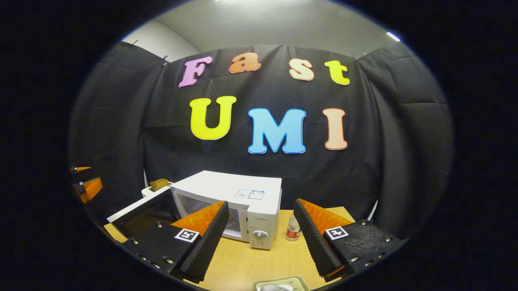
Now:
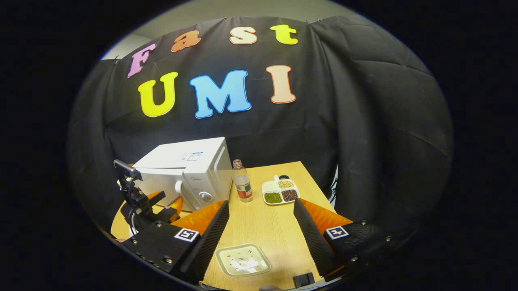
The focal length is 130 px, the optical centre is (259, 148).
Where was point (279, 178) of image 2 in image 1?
hidden
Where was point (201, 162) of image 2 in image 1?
[266, 203]
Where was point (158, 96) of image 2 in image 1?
[211, 118]
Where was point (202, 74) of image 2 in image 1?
[262, 106]
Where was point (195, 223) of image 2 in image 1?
on the gripper
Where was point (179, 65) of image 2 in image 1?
[238, 90]
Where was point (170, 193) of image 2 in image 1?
hidden
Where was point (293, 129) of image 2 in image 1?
[341, 175]
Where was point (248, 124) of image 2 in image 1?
[301, 166]
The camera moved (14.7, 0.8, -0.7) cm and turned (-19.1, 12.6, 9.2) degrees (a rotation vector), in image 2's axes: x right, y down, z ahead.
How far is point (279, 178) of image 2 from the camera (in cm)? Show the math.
Same point in image 1: hidden, so can't triangulate
Depth ≈ 65.9 cm
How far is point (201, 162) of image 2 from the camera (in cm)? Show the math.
Same point in image 1: (266, 203)
Lens distortion: too large to triangulate
Depth ≈ 39.2 cm
